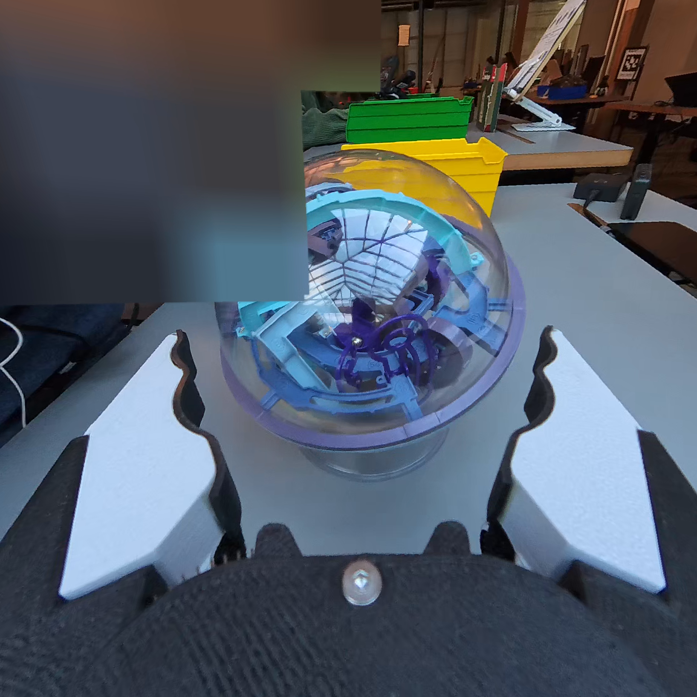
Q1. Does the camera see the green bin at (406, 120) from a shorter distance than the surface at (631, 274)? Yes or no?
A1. No.

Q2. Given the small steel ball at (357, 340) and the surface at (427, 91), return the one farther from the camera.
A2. The surface at (427, 91).

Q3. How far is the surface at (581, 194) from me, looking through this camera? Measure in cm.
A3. 61.4 centimetres.

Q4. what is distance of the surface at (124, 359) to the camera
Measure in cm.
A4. 34.0 centimetres.

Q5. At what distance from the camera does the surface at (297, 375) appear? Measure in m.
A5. 0.139 metres.

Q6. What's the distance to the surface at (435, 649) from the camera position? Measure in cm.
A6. 4.4 centimetres.

